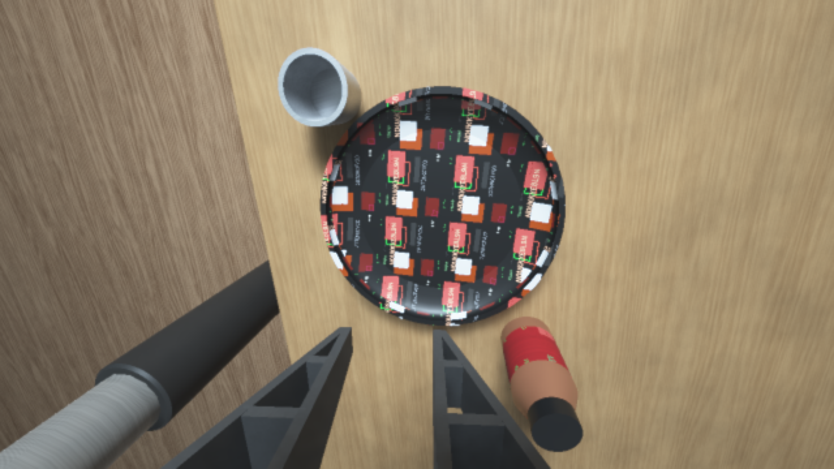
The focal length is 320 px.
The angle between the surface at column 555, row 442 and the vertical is 90 degrees.
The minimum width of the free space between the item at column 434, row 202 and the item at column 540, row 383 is 22 millimetres.
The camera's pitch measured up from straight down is 18 degrees.
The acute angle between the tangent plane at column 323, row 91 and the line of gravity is 90 degrees.
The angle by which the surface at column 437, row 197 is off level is 0 degrees.
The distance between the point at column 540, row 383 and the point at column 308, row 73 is 266 millimetres.
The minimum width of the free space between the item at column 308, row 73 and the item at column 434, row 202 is 6 millimetres.
